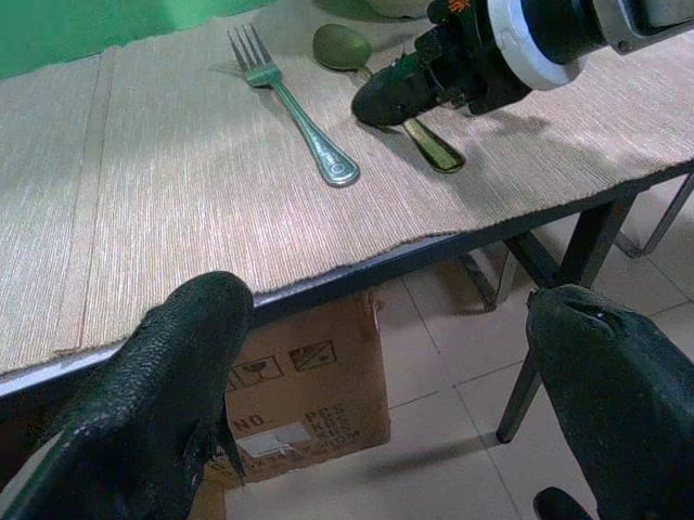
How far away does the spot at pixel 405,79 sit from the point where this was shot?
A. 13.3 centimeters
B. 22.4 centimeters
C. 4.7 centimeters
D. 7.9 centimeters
B
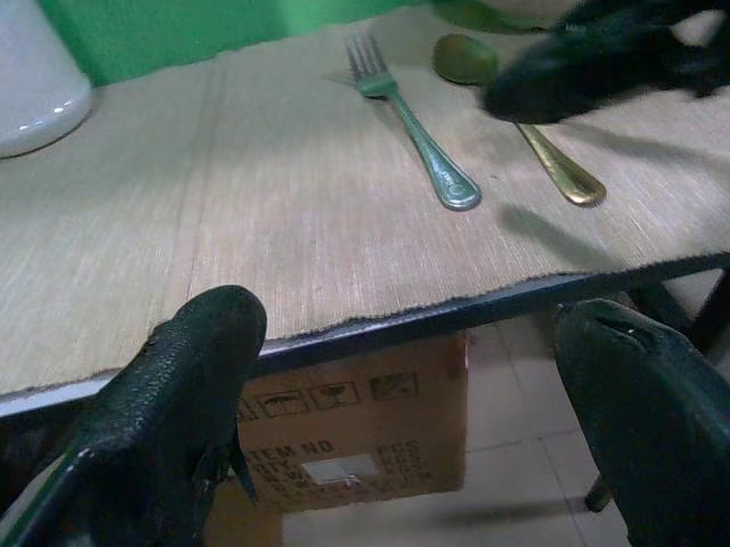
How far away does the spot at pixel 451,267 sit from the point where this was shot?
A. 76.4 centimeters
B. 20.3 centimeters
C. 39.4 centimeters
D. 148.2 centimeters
B
